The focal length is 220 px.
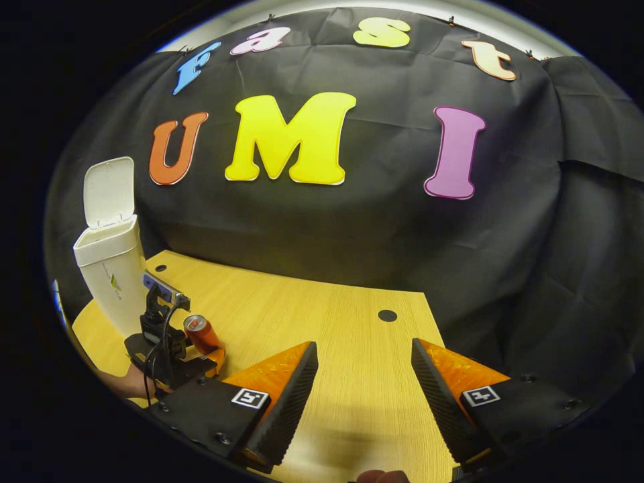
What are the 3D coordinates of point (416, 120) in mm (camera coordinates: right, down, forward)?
(221, -359, 427)

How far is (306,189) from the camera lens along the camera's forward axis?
1.829ft

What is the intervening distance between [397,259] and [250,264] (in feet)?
1.586

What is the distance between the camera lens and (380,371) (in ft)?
1.174

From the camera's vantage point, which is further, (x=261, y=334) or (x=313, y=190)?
(x=313, y=190)

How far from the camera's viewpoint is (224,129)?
21.06 inches

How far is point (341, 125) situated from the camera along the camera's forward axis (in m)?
0.477

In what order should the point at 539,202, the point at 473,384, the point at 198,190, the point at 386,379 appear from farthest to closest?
the point at 198,190 > the point at 539,202 > the point at 386,379 > the point at 473,384

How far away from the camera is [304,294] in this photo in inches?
25.03

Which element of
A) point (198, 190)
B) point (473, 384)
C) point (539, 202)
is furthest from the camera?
point (198, 190)

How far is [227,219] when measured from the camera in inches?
25.25

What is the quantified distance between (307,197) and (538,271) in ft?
2.523

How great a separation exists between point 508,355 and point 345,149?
91.4 centimetres

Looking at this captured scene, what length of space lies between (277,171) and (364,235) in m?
0.315

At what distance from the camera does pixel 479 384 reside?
0.060 m

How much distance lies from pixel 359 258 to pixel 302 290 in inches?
8.27

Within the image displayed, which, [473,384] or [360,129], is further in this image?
[360,129]

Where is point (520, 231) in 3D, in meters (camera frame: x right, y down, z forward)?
(0.584, -0.041, 0.435)

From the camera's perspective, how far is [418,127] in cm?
43.2

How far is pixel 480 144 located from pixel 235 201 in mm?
727

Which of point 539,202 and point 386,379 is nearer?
point 386,379

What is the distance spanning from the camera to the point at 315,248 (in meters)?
0.632

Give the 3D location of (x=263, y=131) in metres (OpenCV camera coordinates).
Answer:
(-0.181, -0.350, 0.519)
